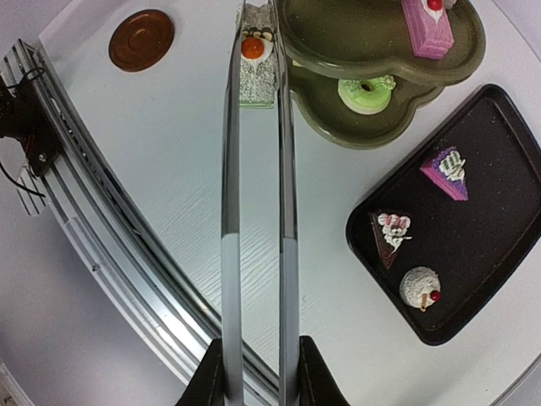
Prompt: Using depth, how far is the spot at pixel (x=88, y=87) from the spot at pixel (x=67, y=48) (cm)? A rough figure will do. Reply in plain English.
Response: The straight-line distance between the spot at pixel (x=88, y=87) and the spot at pixel (x=67, y=48) is 12 centimeters.

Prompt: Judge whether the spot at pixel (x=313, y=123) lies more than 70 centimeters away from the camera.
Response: No

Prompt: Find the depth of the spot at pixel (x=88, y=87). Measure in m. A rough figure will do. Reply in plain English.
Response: The distance between the lens and the spot at pixel (x=88, y=87) is 0.38 meters.

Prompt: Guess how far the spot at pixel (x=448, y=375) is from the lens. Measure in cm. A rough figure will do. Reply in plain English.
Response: Along the camera's viewing axis, the spot at pixel (x=448, y=375) is 34 centimeters out.

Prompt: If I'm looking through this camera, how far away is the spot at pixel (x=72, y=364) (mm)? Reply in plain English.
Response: The camera sees the spot at pixel (x=72, y=364) at a depth of 374 millimeters.

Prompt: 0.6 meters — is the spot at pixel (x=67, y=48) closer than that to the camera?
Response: Yes

